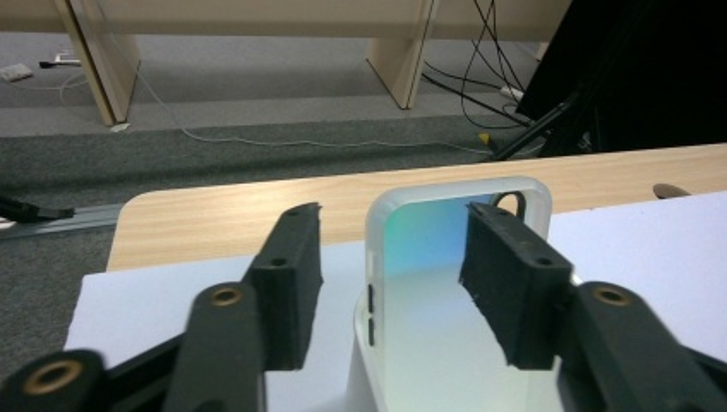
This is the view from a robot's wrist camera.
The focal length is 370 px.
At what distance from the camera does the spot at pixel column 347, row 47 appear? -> 203.8 cm
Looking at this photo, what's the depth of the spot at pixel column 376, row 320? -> 11.9 cm
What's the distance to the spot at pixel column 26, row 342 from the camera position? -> 80.4 cm
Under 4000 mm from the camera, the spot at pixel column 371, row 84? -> yes
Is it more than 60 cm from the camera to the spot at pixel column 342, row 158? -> yes
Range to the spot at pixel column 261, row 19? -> 123.7 cm
